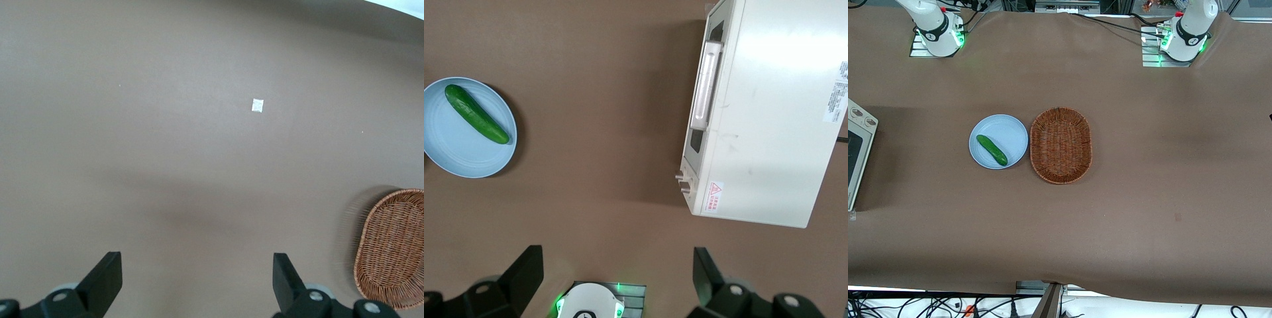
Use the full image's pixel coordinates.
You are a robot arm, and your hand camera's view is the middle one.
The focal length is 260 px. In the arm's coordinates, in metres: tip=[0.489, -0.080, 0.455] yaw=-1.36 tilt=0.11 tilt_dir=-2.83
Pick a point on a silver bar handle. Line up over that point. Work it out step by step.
Silver bar handle: pixel (705, 83)
Going straight down, the gripper lands at: (633, 135)
Error right in the image ≈ 0.116 m
Error up in the image ≈ 0.106 m
Image right, in the arm's axes = (cos(yaw), sin(yaw)) = (cos(-1.36), sin(-1.36)) = (0.209, -0.978)
Image up, in the arm's axes = (-sin(yaw), cos(yaw)) = (0.978, 0.209)
Move = error right * image right + error up * image up = 0.116 * (0.209, -0.978) + 0.106 * (0.978, 0.209) = (0.128, -0.091) m
Target = tip + move = (0.489, -0.080) + (0.128, -0.091) = (0.617, -0.171) m
Distance to move = sqrt(0.128^2 + (-0.091)^2) = 0.157 m
Lined up before moving (within 0.02 m)? 0.157 >= 0.02, so no
